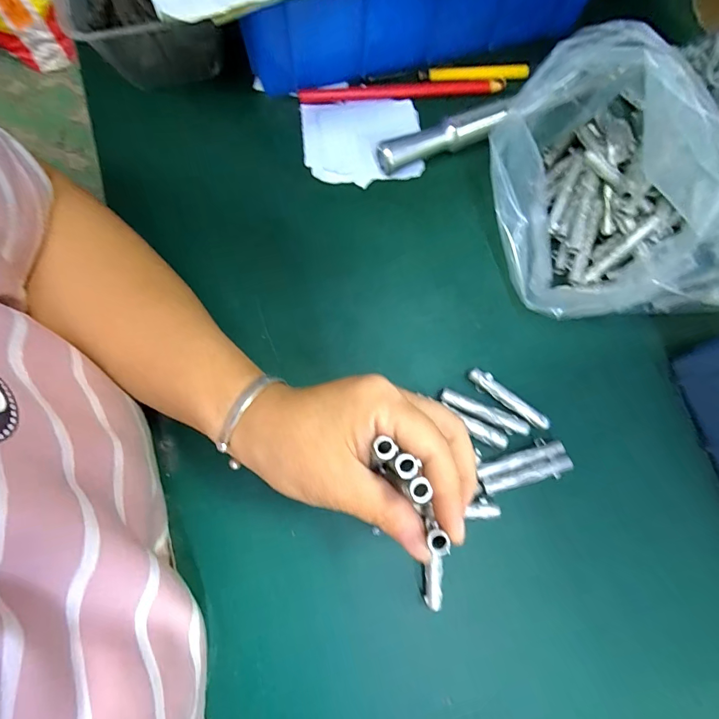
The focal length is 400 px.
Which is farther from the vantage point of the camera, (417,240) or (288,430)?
(417,240)

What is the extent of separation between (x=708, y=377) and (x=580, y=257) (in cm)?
11.1

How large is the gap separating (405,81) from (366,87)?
3.3 cm

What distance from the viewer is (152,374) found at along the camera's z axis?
20.7cm

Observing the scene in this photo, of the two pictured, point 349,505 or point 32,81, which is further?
point 32,81

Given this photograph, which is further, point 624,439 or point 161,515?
point 624,439

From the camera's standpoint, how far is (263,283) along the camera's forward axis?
0.307m

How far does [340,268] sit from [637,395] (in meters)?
0.236

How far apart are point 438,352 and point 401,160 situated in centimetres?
14.8

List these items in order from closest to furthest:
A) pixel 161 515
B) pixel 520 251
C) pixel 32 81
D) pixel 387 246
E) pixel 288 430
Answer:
pixel 288 430 < pixel 161 515 < pixel 520 251 < pixel 387 246 < pixel 32 81

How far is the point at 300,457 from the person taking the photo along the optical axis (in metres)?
0.182

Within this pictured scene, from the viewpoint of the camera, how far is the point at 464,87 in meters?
0.330

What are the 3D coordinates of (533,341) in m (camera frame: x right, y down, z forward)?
(0.126, -0.013, 0.291)

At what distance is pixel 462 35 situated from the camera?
1.079ft

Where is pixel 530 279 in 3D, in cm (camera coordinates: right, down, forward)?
(11.6, -5.4, 27.4)

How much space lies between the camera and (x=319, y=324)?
292 millimetres

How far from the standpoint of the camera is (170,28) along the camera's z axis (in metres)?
0.268

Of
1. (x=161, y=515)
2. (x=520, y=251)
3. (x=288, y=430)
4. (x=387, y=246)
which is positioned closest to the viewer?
(x=288, y=430)

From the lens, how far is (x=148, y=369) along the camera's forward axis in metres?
0.206

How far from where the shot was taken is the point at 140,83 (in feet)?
1.054

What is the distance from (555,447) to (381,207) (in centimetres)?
21.4

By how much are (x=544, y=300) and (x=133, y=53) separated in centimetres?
34.1

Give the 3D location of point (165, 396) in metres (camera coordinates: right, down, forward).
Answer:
(-0.100, 0.019, 0.209)
